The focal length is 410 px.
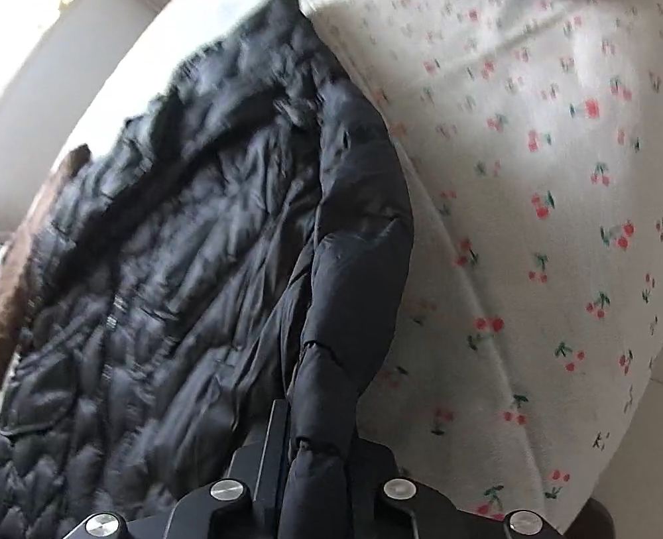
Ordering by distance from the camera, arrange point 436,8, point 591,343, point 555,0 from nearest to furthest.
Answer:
point 591,343, point 555,0, point 436,8

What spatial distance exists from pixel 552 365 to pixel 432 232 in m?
0.088

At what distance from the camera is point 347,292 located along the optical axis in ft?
0.416

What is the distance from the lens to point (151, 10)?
206.0 cm

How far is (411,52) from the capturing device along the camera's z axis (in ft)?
0.899

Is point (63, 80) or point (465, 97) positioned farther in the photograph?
point (63, 80)

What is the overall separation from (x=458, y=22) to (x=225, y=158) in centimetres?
21.5

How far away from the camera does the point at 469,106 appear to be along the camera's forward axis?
222mm

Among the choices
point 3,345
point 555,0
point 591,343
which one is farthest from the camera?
point 3,345

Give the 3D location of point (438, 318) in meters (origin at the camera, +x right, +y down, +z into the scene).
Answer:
(0.048, 0.021, 0.177)

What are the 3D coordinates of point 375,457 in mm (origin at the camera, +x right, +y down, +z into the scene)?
(11, 44, 90)

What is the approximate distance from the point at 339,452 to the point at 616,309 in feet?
0.411

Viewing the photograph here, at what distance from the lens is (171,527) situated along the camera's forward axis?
0.060 meters

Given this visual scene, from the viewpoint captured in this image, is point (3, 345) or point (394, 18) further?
point (3, 345)

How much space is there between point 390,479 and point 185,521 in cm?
4.6

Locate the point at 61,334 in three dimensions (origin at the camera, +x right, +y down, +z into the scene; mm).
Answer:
(-310, 69, 392)

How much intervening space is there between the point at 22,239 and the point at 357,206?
37.32 inches

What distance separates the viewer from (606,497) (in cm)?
10.9

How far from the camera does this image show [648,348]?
0.396 feet

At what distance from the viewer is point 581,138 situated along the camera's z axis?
169 mm

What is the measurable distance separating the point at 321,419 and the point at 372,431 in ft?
0.303

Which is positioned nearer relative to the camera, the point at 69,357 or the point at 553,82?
the point at 553,82

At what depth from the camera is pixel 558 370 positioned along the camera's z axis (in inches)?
5.43
